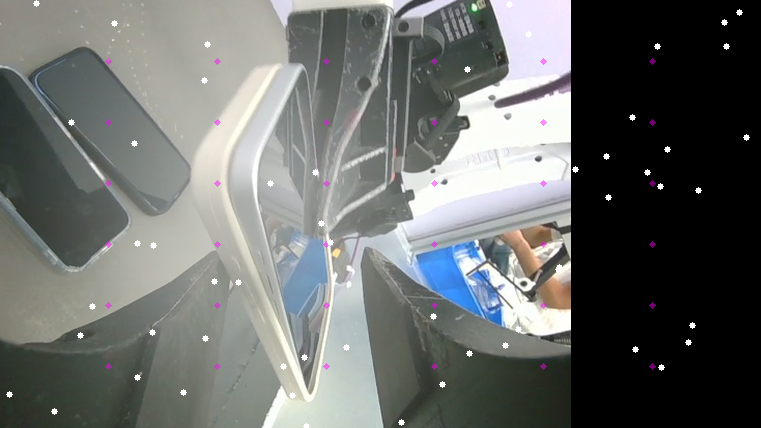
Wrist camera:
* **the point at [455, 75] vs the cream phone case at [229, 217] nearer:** the cream phone case at [229, 217]
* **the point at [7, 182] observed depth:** 10.7 in
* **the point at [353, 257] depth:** 26.1 in
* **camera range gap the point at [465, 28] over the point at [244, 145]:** 6.2 in
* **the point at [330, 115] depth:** 8.4 in
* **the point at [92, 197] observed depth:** 12.5 in
